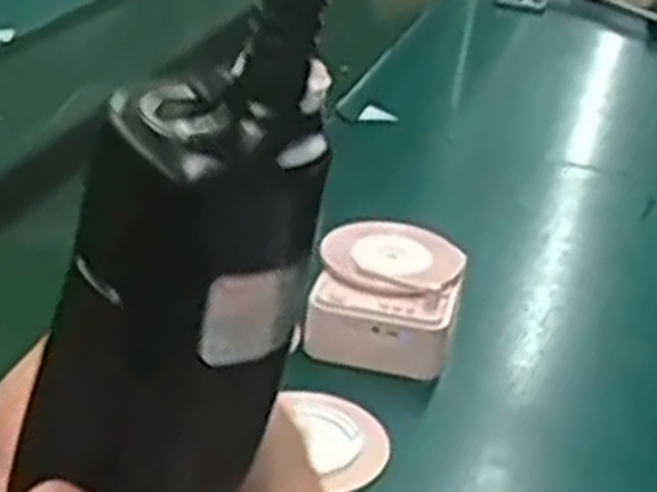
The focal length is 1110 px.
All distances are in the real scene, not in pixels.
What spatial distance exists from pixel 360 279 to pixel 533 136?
0.96 m

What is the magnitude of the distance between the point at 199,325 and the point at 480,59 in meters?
1.47

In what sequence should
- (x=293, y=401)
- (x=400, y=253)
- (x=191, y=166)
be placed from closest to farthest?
(x=191, y=166)
(x=293, y=401)
(x=400, y=253)

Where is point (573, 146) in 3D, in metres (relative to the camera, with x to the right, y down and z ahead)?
(0.369, -0.149, 1.653)

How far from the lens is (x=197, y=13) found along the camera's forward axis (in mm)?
1644

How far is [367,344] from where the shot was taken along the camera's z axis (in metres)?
0.72

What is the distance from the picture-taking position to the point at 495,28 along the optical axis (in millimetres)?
1571

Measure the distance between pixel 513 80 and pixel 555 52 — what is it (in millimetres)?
73

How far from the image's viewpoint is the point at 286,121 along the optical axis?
184 mm

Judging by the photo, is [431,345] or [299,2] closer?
[299,2]

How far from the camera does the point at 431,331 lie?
28.39 inches

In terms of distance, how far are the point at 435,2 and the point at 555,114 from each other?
24.0 cm

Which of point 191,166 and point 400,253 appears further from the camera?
point 400,253

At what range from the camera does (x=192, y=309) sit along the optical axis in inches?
7.05

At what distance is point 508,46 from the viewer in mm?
1580

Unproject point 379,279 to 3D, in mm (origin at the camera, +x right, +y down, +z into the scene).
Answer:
(34, 23, 747)

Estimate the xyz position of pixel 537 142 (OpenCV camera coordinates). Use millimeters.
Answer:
(314, -155, 1652)

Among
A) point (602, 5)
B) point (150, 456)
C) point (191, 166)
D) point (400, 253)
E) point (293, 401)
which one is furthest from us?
point (602, 5)

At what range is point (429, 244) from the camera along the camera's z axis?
0.80 metres

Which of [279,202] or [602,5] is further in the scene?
[602,5]

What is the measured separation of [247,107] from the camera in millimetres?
180

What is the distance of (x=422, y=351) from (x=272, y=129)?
0.56 metres
